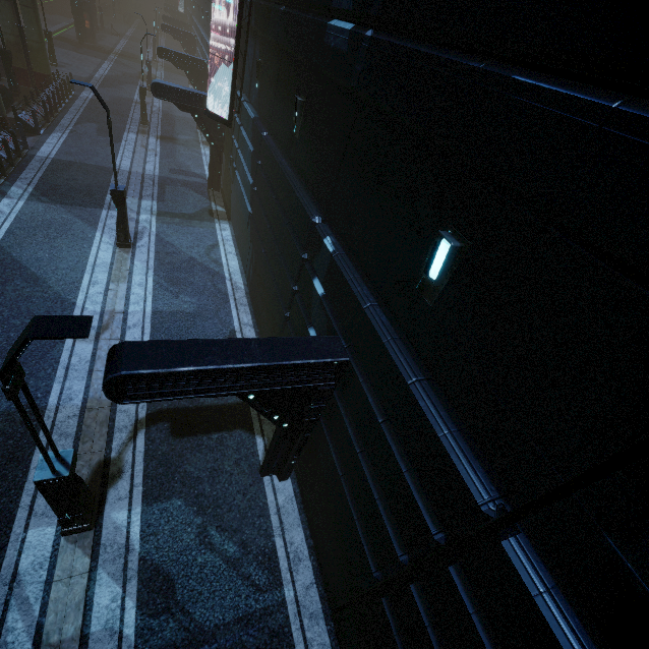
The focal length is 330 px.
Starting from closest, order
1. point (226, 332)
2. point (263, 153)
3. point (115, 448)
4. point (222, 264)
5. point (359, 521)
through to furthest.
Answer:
1. point (359, 521)
2. point (115, 448)
3. point (263, 153)
4. point (226, 332)
5. point (222, 264)

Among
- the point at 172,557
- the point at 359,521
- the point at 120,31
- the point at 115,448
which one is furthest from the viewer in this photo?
the point at 120,31

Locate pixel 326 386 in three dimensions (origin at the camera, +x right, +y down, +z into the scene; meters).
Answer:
(0.03, 1.12, 5.95)

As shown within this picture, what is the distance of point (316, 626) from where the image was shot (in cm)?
674

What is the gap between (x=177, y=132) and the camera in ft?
85.4

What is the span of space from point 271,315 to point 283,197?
380 cm

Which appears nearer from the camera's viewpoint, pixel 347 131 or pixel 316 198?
pixel 347 131

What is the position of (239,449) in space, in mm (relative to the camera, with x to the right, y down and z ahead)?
(-2327, 3420, 8949)

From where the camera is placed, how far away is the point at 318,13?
7.22m

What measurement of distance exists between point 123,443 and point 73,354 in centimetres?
340

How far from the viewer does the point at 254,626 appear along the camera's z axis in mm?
6469

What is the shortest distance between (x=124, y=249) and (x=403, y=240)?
13.2 meters

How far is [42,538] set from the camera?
6.50 m

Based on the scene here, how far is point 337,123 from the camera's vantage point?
6478 mm

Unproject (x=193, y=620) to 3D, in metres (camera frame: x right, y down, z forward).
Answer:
(-2.52, 5.70, 6.28)

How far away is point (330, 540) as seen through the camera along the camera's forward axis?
694cm

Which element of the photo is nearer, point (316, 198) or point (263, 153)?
point (316, 198)

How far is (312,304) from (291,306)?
4.60 feet

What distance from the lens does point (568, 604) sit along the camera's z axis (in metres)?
2.76

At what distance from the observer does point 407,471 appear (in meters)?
4.36

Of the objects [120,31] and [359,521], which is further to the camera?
[120,31]

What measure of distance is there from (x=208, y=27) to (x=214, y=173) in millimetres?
18416

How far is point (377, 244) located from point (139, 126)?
91.3ft
